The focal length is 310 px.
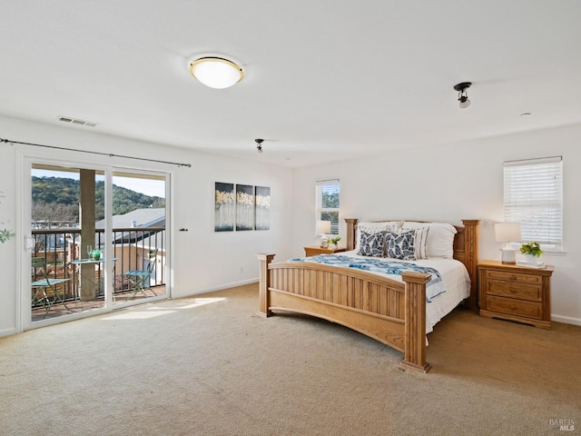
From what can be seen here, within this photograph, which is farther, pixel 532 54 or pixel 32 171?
pixel 32 171

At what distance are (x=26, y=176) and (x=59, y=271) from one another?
1.22m

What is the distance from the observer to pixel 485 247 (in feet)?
13.4

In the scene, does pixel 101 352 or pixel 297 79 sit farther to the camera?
pixel 101 352

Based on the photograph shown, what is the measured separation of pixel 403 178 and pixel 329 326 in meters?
2.69

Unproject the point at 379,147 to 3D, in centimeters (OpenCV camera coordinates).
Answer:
(133, -106, 459)

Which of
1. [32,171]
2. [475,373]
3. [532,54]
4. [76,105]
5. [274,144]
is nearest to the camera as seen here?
[532,54]

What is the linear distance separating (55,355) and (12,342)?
2.31ft

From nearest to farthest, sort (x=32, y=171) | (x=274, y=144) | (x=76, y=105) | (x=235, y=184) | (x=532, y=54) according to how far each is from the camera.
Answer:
(x=532, y=54) → (x=76, y=105) → (x=32, y=171) → (x=274, y=144) → (x=235, y=184)

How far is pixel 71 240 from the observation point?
3842 millimetres

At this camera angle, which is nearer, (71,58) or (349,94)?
(71,58)

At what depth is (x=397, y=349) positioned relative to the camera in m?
2.65

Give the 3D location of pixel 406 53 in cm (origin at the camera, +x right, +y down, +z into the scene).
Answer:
(75, -106, 197)

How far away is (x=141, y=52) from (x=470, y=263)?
430 cm

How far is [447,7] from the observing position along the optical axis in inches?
60.7

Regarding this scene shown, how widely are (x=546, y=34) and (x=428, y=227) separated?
2.76 metres

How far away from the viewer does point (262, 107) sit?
295 cm

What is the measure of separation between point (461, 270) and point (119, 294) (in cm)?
480

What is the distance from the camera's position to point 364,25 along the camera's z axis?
1.69 metres

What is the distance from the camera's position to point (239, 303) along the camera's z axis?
4.30 meters

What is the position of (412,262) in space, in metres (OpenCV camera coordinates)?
(1.51, 0.55, 3.79)

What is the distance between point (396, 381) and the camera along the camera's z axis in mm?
2289

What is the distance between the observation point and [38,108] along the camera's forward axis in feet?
9.62
